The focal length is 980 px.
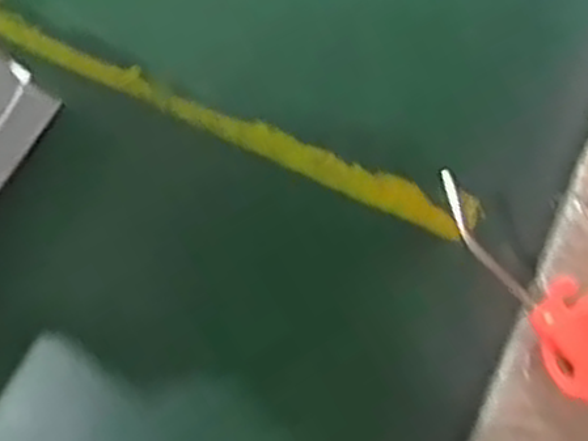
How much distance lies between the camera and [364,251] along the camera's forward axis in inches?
25.04

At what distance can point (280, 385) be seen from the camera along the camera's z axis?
2.106ft

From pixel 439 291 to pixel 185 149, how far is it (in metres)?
0.19

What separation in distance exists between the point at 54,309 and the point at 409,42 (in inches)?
10.76

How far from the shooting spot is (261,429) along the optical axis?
0.64 m

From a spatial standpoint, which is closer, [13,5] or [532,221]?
[532,221]

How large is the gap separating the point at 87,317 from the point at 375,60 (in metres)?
0.24

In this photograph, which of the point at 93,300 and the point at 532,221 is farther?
the point at 93,300

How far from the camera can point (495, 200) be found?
59.1 centimetres

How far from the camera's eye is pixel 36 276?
0.63 m

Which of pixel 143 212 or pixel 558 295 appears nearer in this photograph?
pixel 558 295

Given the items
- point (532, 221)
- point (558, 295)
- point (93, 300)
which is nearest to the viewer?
point (558, 295)

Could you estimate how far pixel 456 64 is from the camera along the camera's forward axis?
1.993ft

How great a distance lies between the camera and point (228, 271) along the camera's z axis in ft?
2.12

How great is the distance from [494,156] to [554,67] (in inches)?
2.72

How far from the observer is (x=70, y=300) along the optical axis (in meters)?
0.64

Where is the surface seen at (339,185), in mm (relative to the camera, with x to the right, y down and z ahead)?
(28, -22, 599)

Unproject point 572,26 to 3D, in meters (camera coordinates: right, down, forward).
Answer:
(0.177, -0.123, 0.603)

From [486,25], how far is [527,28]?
0.03 m

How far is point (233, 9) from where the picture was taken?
2.107 feet

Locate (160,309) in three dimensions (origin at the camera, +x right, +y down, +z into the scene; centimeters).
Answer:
(-8.2, 5.4, 64.5)

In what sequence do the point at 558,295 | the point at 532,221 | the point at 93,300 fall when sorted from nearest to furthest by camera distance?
the point at 558,295, the point at 532,221, the point at 93,300

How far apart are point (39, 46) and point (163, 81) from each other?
8.2 cm
